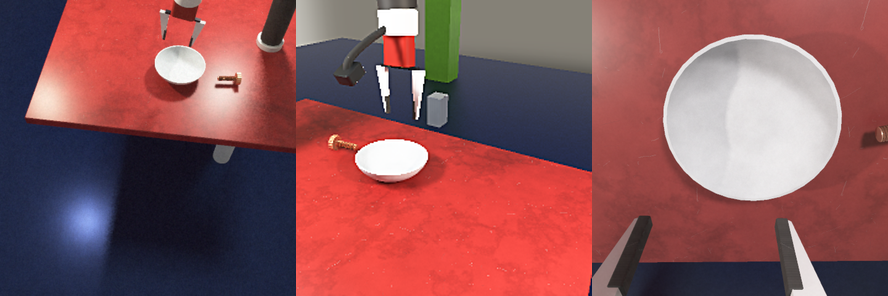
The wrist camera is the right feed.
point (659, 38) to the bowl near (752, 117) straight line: 117 mm
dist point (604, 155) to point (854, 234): 343 mm
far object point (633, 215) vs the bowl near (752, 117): point (633, 215)
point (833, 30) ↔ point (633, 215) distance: 332 mm
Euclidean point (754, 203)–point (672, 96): 172 mm
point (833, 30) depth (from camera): 203 mm
